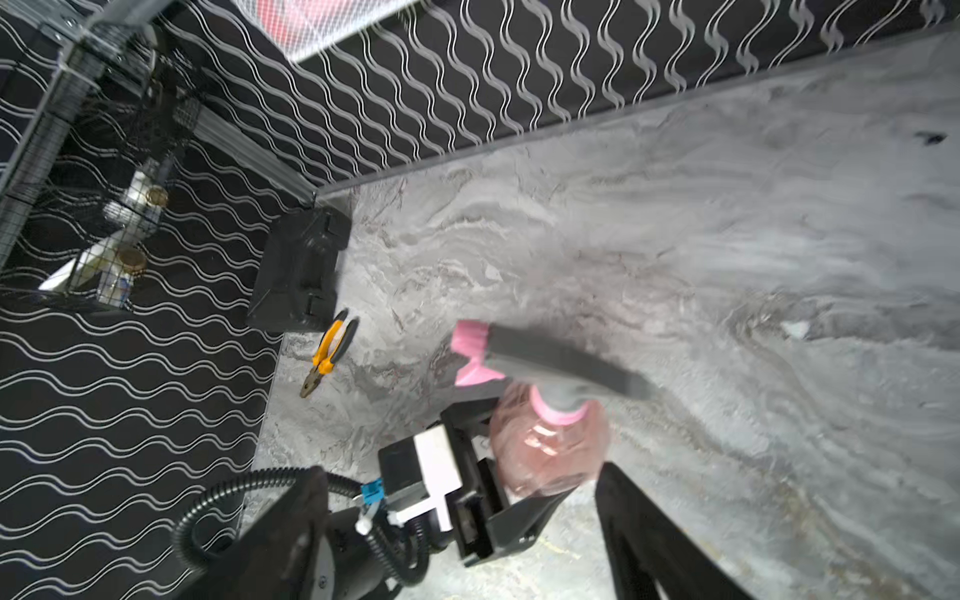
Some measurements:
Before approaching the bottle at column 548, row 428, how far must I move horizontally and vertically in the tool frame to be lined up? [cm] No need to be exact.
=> 5 cm right; 9 cm down
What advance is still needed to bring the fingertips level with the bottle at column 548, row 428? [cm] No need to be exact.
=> 10 cm
